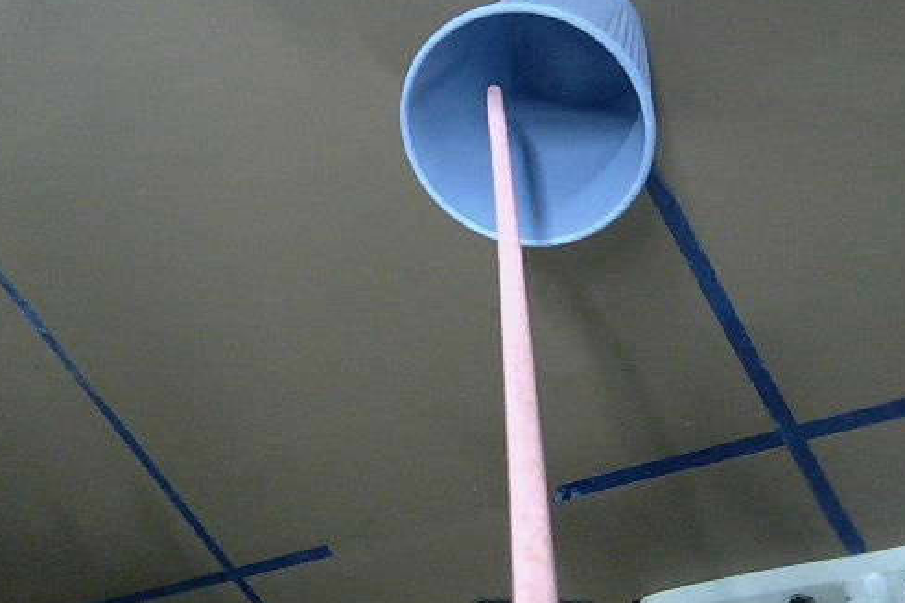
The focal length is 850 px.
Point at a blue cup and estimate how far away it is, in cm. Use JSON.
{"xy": [563, 47], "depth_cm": 35.7}
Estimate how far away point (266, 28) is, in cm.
40.6
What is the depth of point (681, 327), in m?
0.408
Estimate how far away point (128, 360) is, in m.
0.536
